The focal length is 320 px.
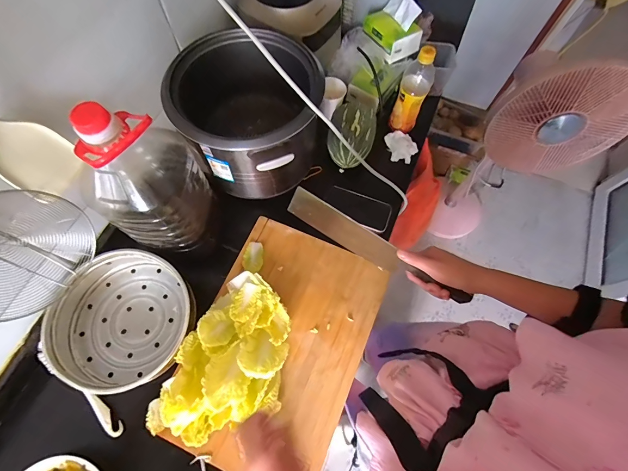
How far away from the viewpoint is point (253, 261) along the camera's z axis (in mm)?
629

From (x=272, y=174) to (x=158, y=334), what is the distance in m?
0.374

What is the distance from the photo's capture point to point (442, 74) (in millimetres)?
780

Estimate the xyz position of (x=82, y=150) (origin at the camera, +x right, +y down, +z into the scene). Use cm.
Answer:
(-28.7, -10.6, 39.2)

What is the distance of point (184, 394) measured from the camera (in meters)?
0.497

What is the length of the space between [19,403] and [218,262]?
41.3 cm

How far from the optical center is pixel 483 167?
150.0 centimetres

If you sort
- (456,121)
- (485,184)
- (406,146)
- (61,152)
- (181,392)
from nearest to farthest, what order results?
1. (61,152)
2. (181,392)
3. (406,146)
4. (456,121)
5. (485,184)

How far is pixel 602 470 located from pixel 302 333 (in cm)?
44.5

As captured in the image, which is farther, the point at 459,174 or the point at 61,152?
the point at 459,174

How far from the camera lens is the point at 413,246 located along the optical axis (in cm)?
138.0

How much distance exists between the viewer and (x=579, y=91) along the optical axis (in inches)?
29.02

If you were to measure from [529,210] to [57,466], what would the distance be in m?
1.733

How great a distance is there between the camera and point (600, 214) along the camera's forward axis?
134.1 cm

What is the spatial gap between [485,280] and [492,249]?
3.769 ft

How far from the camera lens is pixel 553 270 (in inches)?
52.51

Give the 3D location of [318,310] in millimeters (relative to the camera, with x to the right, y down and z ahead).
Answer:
(8, 143, 605)

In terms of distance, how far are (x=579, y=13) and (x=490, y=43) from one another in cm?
64.6

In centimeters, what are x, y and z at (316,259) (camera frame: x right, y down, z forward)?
(0.5, 4.9, 64.4)

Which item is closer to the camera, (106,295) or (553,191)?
(106,295)

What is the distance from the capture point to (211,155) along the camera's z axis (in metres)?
0.552

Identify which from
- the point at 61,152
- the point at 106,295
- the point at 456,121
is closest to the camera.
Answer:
the point at 61,152

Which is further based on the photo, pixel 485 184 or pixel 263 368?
pixel 485 184
